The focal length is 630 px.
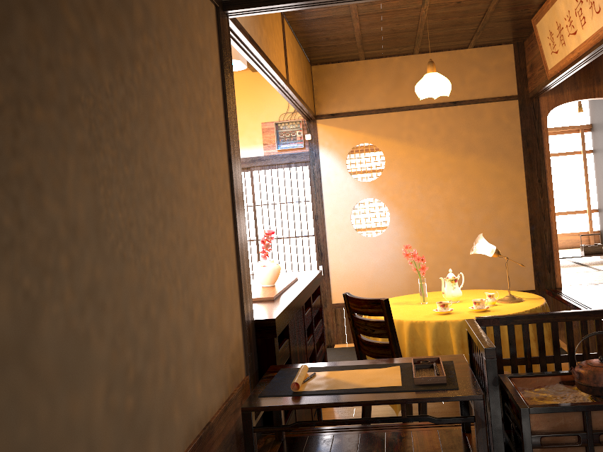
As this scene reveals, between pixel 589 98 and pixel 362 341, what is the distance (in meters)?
4.24

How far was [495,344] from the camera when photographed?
2770mm

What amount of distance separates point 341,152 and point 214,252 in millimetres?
4386

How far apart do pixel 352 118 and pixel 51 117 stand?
555 cm

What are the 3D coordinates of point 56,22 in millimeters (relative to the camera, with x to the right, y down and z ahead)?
(-548, -458, 1407)

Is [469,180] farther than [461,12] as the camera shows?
Yes

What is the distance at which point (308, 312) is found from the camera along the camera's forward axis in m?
4.37

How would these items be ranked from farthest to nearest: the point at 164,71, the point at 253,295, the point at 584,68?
1. the point at 584,68
2. the point at 253,295
3. the point at 164,71

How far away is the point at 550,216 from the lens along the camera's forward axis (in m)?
6.48

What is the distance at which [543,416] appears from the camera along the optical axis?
218 centimetres

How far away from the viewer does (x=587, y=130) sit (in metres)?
10.4

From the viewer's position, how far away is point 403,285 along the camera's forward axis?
6711 mm

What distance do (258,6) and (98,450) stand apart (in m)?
2.11

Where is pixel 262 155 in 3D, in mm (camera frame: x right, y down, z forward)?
(-421, -768, 6858)

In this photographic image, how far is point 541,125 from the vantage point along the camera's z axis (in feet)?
21.2

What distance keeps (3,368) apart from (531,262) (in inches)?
241

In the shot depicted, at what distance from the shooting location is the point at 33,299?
1.25 m

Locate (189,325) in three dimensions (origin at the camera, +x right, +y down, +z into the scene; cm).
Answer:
(-38, 33, 215)

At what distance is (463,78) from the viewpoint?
21.5 ft

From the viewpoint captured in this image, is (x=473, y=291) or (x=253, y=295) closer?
(x=253, y=295)

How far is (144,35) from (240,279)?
50.1 inches

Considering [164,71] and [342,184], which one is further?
[342,184]

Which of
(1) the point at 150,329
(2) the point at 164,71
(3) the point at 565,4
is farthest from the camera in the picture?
(3) the point at 565,4
